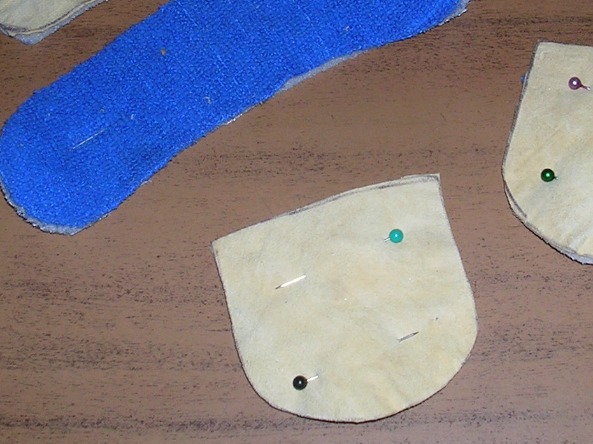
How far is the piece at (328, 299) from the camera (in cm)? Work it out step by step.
Opposite edges: (234, 342), (465, 274)
Actual size ≈ 7.1 cm
Size in pixels = √((465 − 234)² + (342 − 274)²) = 241 px
Focal length ≈ 1430 px
Distance from the camera = focal length × actual size / size in pixels = 1430 × 7.1 / 241 = 42.1 cm
